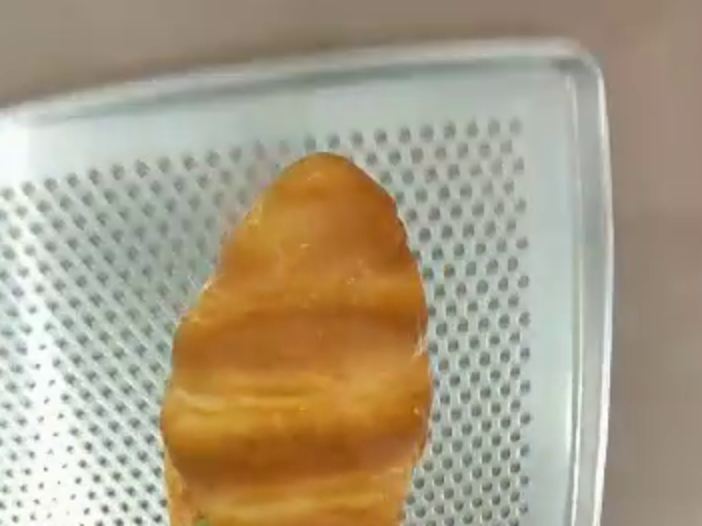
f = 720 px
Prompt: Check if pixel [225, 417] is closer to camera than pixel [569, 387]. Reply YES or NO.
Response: YES

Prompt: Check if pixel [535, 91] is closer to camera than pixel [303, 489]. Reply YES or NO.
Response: NO

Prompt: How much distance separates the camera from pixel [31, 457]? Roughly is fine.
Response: 255 mm

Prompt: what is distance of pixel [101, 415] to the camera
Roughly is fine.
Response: 256 mm

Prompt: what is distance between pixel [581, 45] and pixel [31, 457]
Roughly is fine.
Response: 259 mm

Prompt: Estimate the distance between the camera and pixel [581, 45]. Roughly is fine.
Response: 248 mm

